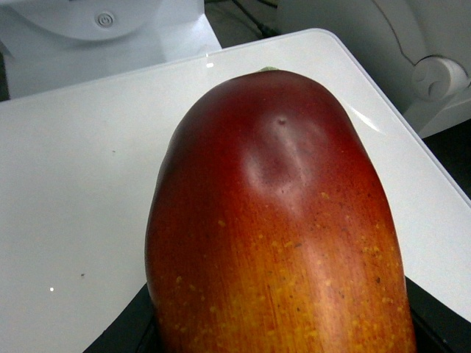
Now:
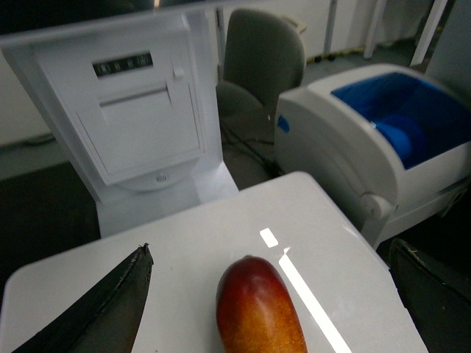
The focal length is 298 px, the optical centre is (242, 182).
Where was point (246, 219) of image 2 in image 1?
hidden
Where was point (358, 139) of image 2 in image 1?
out of view
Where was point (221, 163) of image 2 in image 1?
[201, 16]
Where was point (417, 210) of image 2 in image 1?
out of view
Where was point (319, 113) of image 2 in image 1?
out of view
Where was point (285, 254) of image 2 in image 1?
hidden
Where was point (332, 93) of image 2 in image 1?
out of view
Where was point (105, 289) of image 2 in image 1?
on the gripper
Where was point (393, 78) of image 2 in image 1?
out of view
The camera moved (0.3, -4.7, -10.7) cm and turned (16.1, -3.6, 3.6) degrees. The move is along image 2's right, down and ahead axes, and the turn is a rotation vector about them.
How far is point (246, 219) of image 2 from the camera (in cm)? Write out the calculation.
Match in image 1: hidden, so can't triangulate
Estimated depth ≈ 33.1 cm
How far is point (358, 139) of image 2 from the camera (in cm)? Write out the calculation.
Match in image 1: out of view, so can't triangulate
Estimated depth ≈ 30.9 cm
